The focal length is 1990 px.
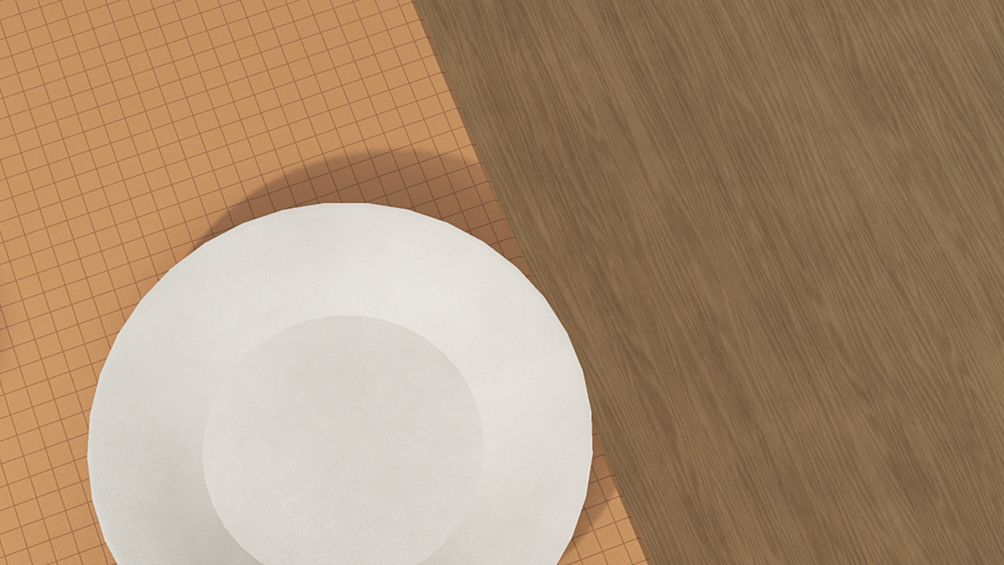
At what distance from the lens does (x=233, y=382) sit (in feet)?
2.682

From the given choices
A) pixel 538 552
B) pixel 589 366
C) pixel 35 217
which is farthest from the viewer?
pixel 589 366

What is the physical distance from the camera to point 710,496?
4.756ft

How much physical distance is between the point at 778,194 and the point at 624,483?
26.2 cm

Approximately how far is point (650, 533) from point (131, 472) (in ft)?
2.312

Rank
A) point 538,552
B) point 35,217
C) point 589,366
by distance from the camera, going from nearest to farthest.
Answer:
point 538,552, point 35,217, point 589,366

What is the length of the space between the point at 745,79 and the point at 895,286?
8.01 inches

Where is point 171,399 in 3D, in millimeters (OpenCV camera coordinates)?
(-134, 48, 808)

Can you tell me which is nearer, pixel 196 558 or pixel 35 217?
pixel 196 558

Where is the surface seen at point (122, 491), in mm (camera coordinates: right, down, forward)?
(-150, 83, 786)

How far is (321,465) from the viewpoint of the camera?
0.805 metres

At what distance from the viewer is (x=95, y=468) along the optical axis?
2.575ft

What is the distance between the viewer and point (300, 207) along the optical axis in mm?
826

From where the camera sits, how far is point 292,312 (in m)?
0.827

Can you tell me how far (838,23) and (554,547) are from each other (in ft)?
2.969

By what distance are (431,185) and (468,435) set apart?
0.114 m

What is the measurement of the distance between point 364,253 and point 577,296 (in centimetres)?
68.6

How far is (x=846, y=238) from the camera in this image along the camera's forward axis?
1524 millimetres

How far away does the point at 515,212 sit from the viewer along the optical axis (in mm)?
1527

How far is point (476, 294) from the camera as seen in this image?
82.1 centimetres

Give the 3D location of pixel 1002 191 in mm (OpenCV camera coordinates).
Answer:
(388, -71, 1540)

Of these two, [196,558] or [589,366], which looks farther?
[589,366]
